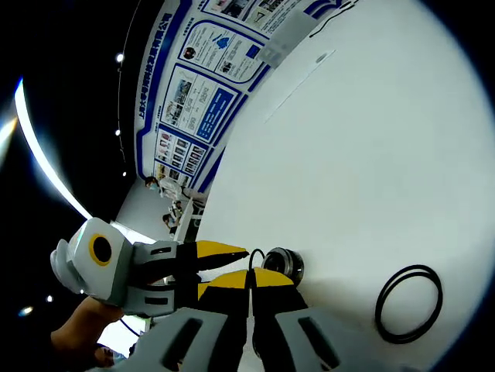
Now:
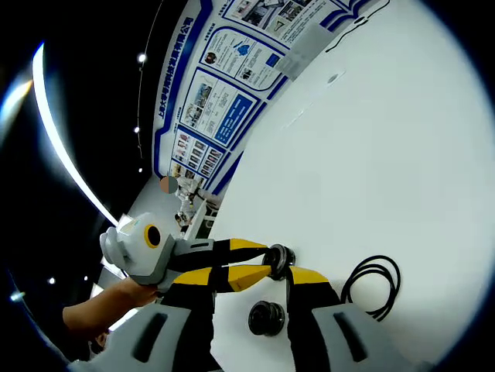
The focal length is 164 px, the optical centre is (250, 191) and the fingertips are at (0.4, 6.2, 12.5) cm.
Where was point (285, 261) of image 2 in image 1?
[292, 267]
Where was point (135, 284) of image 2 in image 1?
[101, 304]
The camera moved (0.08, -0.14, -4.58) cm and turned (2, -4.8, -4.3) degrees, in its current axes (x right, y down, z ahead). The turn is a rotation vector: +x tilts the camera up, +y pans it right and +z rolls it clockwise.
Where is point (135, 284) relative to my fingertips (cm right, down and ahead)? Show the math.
Match in image 1: (101, 304)
Lens distortion: too large to triangulate
Depth by eye ≈ 15.2 cm
Right of the camera ≈ -15.3 cm
Down from the camera ≈ 12.2 cm
Offset = (right, down, depth) − fingertips = (-15.3, 12.2, 15.2) − (0.4, 6.2, 12.5) = (-15.7, 6.0, 2.7) cm
Between the fingers? no
